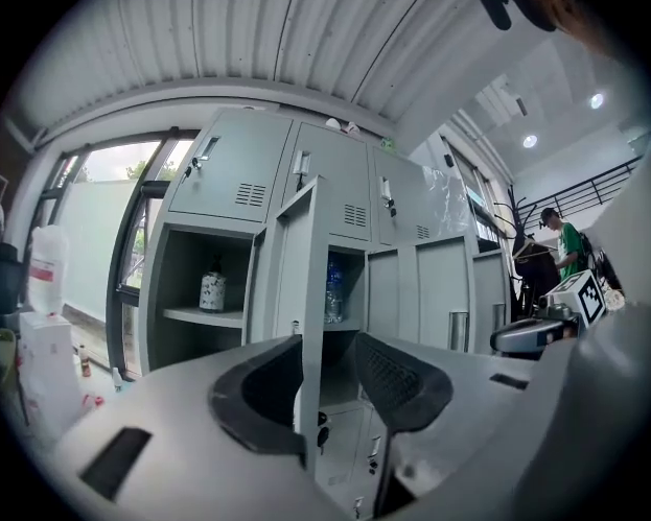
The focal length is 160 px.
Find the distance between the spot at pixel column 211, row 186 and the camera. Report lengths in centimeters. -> About 34 cm from the camera.
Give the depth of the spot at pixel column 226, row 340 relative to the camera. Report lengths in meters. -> The spot at pixel column 226, row 340 sits about 0.58 m away.
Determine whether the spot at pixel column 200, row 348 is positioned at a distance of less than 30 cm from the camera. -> no
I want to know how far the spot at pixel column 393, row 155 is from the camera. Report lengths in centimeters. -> 58 cm from the camera.
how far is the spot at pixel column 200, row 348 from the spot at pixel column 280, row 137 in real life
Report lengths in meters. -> approx 0.87 m
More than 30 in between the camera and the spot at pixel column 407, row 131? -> yes
